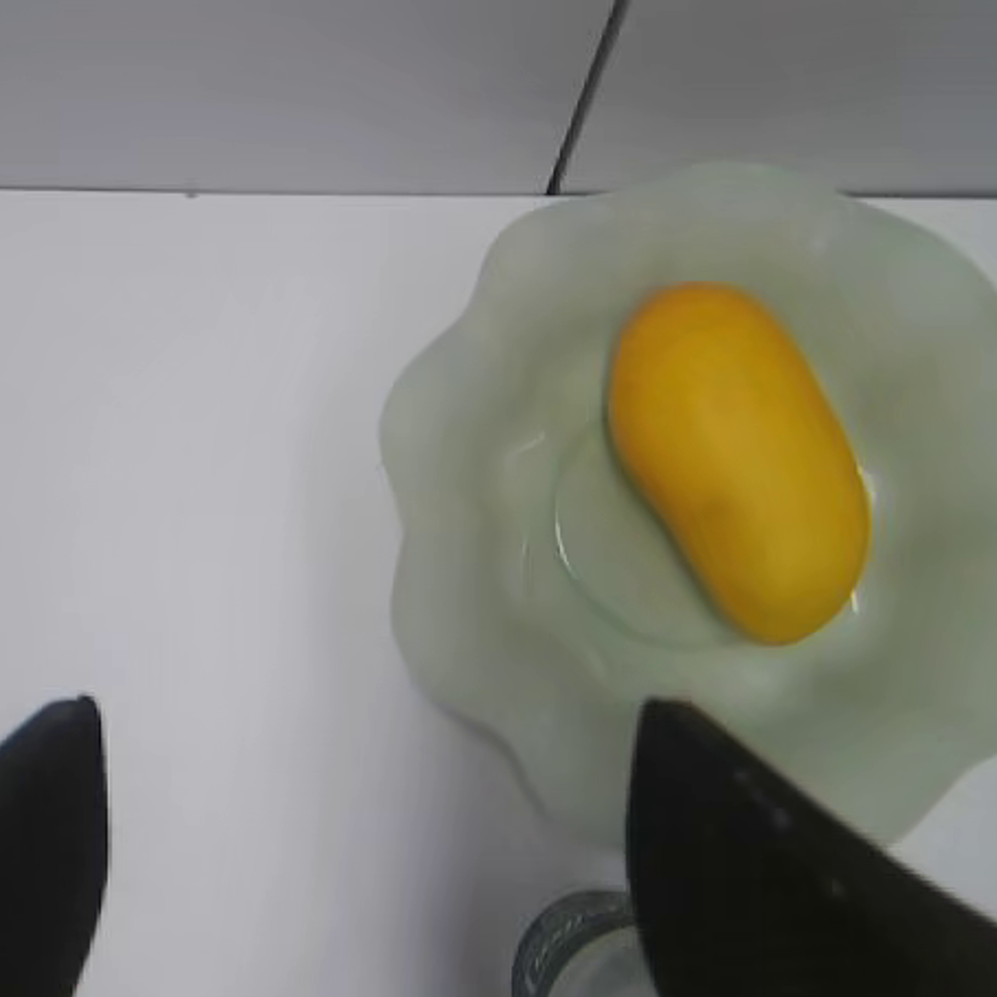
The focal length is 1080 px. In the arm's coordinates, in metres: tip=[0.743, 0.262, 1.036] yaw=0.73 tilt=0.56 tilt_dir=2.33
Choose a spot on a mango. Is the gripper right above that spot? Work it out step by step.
Mango: pixel (727, 438)
Where the gripper would land: (361, 723)
Gap right in the image ≈ 0.114 m
Gap up in the image ≈ 0.090 m
Image right, in the arm's axes = (cos(yaw), sin(yaw)) = (cos(0.73), sin(0.73)) = (0.745, 0.667)
Image up, in the arm's axes = (-sin(yaw), cos(yaw)) = (-0.667, 0.745)
Move = gap right * image right + gap up * image up = 0.114 * (0.745, 0.667) + 0.090 * (-0.667, 0.745) = (0.025, 0.143) m
Target = tip + move = (0.743, 0.262) + (0.025, 0.143) = (0.768, 0.405) m
Length of the move = sqrt(0.025^2 + 0.143^2) = 0.145 m
Lined up (within 0.02 m)? 0.145 >= 0.02, so no
